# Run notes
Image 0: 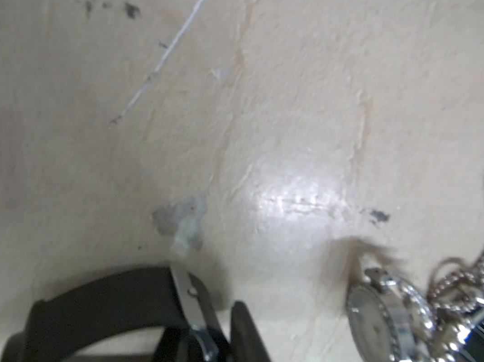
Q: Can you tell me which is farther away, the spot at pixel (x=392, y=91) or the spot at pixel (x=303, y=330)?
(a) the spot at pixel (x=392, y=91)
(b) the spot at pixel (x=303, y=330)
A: b
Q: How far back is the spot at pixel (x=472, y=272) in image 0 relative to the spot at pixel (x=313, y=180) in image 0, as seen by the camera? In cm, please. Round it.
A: 3 centimeters.
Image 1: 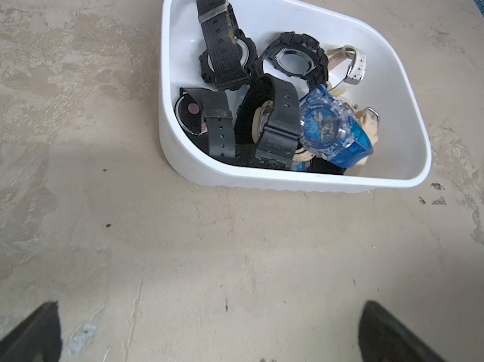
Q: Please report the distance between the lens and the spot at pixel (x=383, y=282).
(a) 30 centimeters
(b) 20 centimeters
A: a
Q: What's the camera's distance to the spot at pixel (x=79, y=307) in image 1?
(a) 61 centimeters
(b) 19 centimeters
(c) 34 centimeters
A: b
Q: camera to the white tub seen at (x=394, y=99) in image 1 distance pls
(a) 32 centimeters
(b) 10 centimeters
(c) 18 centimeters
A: a
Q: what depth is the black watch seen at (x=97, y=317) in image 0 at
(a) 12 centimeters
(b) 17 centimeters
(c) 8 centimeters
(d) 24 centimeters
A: c
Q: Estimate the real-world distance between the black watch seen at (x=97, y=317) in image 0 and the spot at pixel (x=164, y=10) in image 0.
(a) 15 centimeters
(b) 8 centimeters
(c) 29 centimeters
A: b
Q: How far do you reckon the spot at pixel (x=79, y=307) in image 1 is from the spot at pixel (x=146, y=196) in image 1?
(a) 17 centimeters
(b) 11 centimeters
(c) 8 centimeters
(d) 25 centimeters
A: c
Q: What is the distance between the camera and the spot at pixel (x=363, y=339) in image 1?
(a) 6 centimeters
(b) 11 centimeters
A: b
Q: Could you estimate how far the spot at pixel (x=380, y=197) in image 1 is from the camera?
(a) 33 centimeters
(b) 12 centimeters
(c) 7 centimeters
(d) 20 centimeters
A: a
